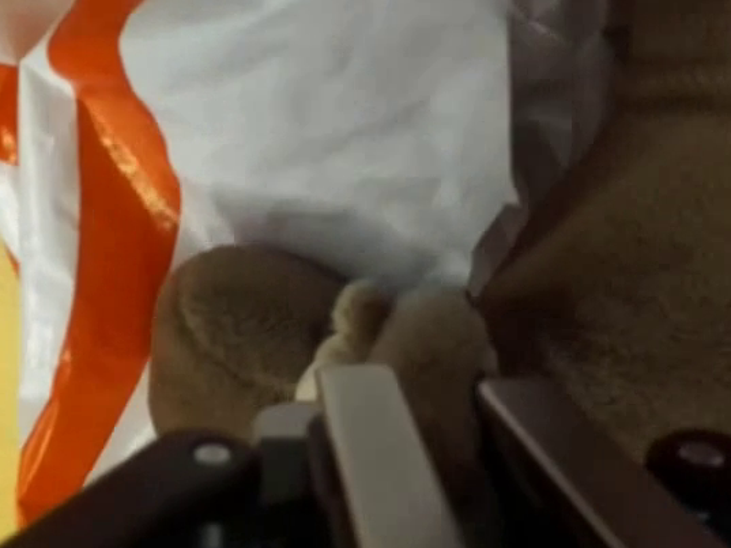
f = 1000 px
lens-to-point at x=109, y=484 distance (millimetres)	110
measured depth of the point at x=590, y=71 (millimetres)	189
the point at x=293, y=361 camera depth (millimetres)	171
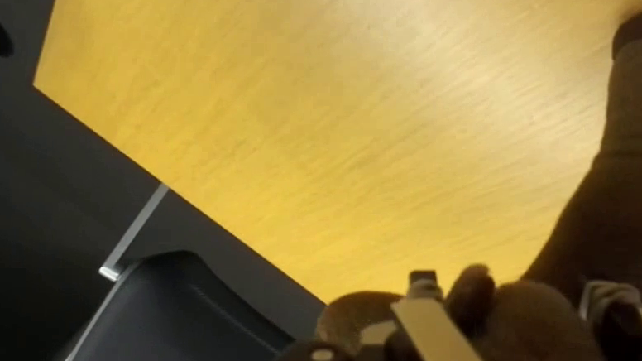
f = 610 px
lens-to-point at x=232, y=47 distance (millimetres)	335
measured depth of the point at x=270, y=199 (millimetres)	426
the point at x=361, y=103 camera depth (millimetres)	324
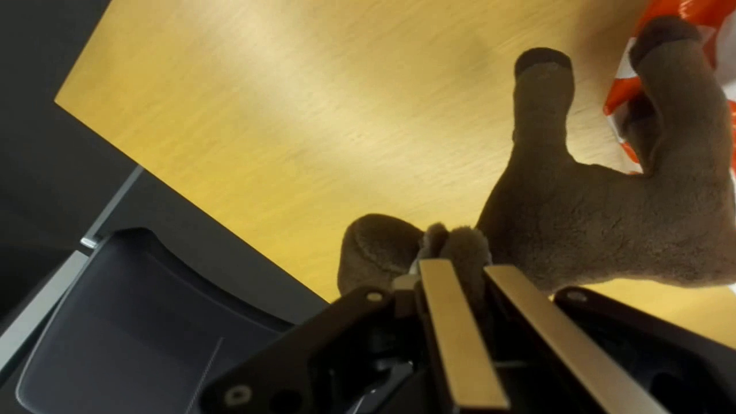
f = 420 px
lens-to-point at x=418, y=18 distance (millimetres)	296
measured depth of the point at x=419, y=64 (millimetres)	321
the point at x=183, y=138 camera depth (millimetres)	417
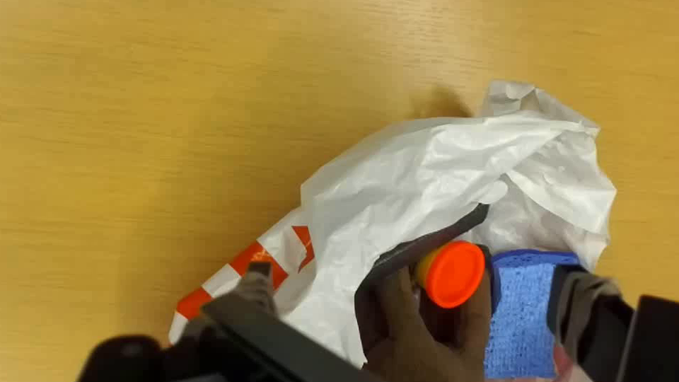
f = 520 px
lens-to-point at x=458, y=16 distance (millimetres)	398
measured depth of the point at x=71, y=329 (millimetres)	385
the point at x=643, y=224 camera depth (millimetres)	468
